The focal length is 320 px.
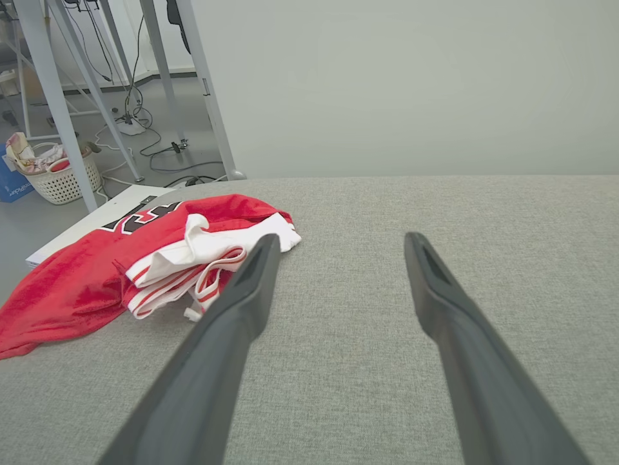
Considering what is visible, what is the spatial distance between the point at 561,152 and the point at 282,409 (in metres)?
0.68

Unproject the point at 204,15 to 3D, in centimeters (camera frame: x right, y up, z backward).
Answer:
(-19.1, 39.2, -55.9)

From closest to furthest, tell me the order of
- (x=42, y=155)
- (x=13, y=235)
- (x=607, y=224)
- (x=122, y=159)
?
(x=607, y=224)
(x=13, y=235)
(x=42, y=155)
(x=122, y=159)

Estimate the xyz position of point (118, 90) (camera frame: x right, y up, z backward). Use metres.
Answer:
(-1.473, 1.098, -2.446)

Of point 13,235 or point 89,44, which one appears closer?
point 13,235

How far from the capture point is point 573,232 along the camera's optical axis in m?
0.30

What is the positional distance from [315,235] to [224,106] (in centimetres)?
45.8

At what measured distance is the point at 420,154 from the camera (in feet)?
2.10

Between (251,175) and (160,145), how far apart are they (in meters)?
1.11

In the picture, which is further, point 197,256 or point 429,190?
point 429,190

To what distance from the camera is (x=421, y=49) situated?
0.52 metres

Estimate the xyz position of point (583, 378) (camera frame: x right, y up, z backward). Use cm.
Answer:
(18.4, -9.9, -19.7)

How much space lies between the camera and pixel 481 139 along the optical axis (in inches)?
23.34

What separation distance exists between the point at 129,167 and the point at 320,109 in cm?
115.0

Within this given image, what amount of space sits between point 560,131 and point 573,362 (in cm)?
53.1

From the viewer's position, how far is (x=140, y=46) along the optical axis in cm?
249.5

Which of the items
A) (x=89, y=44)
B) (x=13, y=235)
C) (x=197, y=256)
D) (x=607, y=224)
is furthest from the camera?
(x=89, y=44)

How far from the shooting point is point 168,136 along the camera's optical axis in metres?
1.73

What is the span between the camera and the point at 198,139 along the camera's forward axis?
65.21 inches

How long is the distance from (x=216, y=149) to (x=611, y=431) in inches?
63.00

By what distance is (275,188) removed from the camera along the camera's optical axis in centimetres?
44.9

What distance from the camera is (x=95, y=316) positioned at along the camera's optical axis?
0.29m

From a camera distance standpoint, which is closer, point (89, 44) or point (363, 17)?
point (363, 17)
